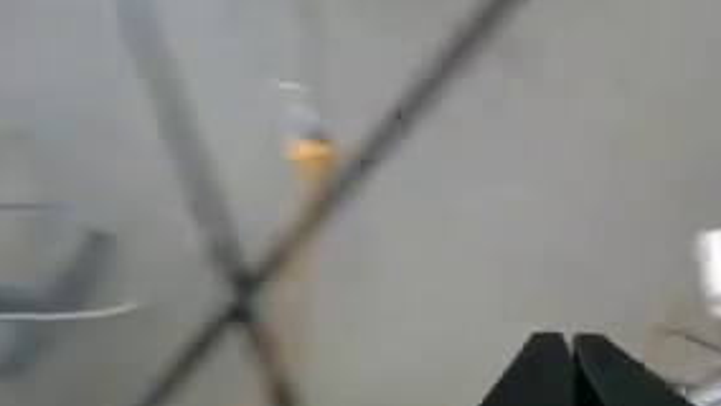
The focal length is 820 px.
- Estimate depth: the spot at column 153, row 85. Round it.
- about 271 cm
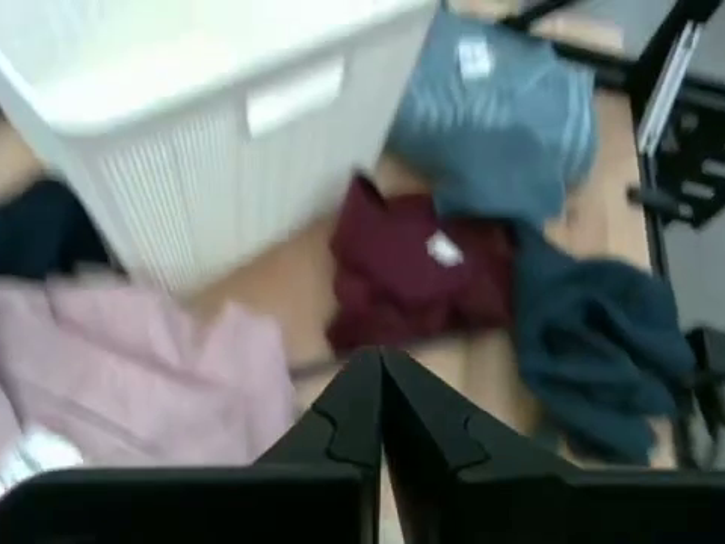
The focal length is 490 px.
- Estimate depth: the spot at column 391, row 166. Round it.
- about 56 cm
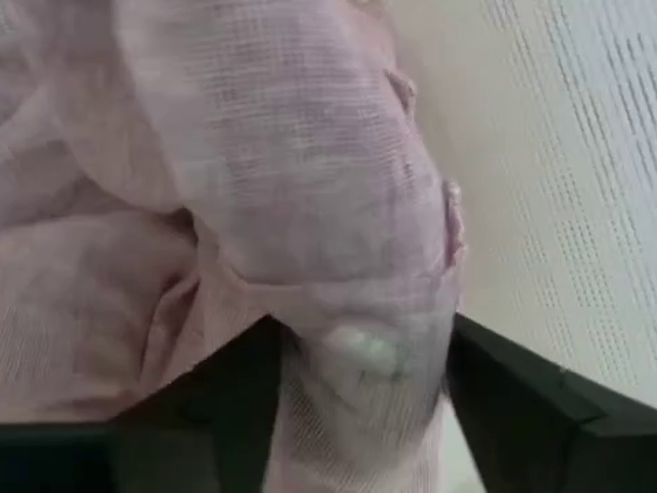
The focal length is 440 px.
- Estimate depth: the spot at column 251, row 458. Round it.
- about 8 cm
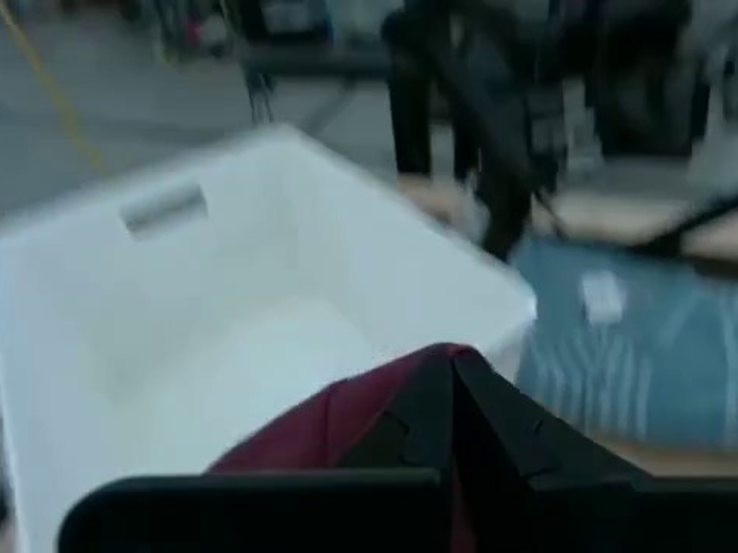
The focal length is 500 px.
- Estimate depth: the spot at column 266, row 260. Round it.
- about 60 cm
